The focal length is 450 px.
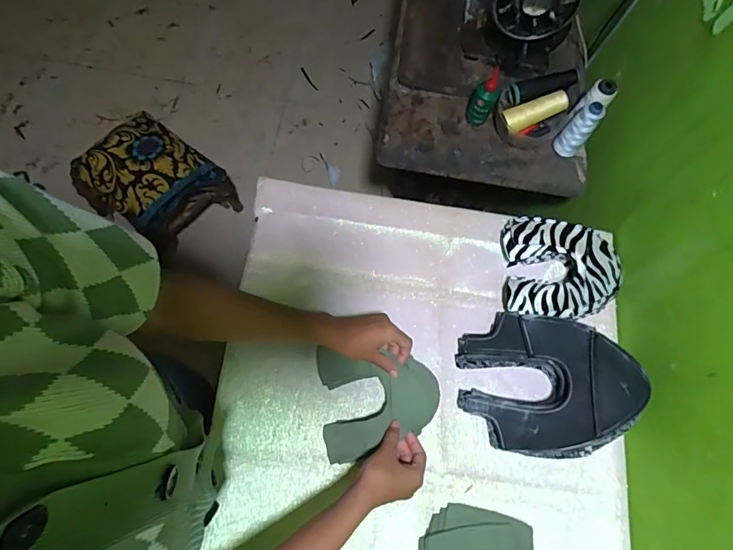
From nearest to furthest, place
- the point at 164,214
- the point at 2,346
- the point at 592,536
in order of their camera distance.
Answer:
the point at 2,346, the point at 592,536, the point at 164,214

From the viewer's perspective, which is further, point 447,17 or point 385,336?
point 447,17

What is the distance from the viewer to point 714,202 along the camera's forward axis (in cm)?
57.2

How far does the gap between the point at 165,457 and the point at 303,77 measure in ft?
6.013

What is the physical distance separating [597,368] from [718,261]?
19.6 centimetres

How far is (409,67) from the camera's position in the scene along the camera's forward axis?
86.1cm

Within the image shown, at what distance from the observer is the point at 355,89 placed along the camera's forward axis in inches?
73.37

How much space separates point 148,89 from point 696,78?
1.800m

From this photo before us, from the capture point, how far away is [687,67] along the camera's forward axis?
69.7 centimetres

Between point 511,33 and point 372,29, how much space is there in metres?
1.380

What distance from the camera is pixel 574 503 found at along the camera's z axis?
635mm

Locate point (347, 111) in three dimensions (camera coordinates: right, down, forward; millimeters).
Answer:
(-78, -664, 1812)

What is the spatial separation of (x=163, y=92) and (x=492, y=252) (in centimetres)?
158.8

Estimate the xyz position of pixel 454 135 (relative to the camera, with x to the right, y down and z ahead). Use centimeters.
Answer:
(16.7, -26.5, 84.7)

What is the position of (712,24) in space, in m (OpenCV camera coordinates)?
(0.492, -0.356, 0.635)

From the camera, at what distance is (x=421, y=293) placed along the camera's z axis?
2.392 ft

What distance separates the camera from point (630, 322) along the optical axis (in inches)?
26.77

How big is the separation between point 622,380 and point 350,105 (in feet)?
5.032

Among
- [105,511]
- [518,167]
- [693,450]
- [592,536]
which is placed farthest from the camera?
[518,167]

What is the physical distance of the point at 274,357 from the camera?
2.203 feet

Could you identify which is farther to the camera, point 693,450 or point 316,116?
point 316,116

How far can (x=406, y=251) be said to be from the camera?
74.7 cm
